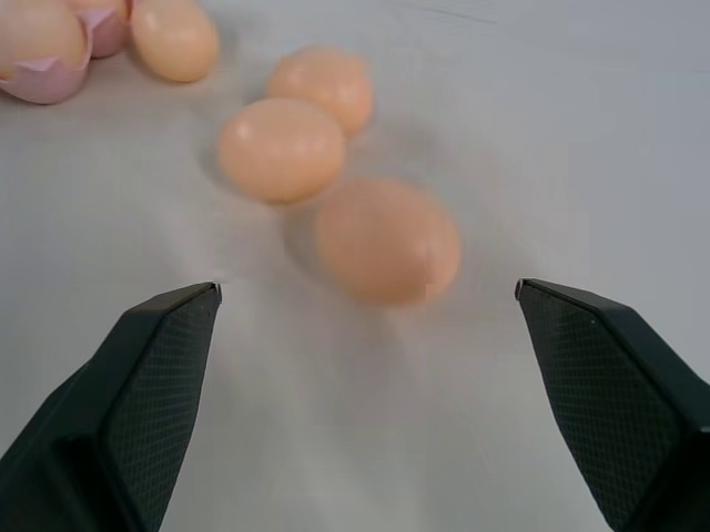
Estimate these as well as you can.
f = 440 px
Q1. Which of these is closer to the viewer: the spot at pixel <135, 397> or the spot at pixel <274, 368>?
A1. the spot at pixel <135, 397>

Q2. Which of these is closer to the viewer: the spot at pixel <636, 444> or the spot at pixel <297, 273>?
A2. the spot at pixel <636, 444>

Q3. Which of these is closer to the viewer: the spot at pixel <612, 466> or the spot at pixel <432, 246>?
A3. the spot at pixel <612, 466>

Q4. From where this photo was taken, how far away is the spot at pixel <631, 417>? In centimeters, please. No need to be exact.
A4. approximately 6 centimeters

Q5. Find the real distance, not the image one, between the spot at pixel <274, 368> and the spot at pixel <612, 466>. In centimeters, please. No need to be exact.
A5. approximately 10 centimeters

